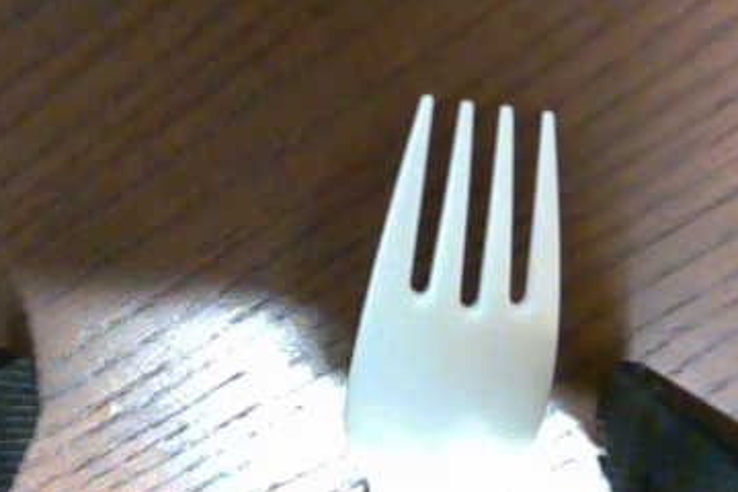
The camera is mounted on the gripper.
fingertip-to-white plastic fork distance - 0.8 inches
